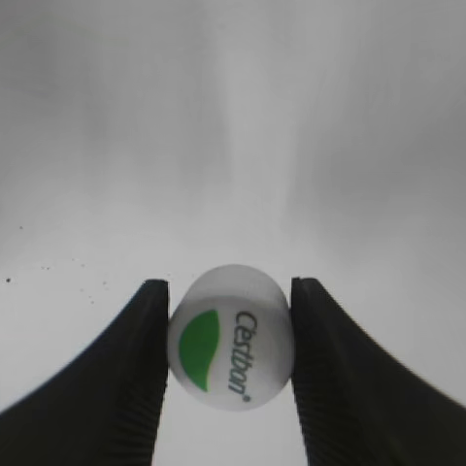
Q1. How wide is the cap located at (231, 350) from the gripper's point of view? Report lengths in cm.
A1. 2.8

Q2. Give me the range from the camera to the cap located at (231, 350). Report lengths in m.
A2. 0.105

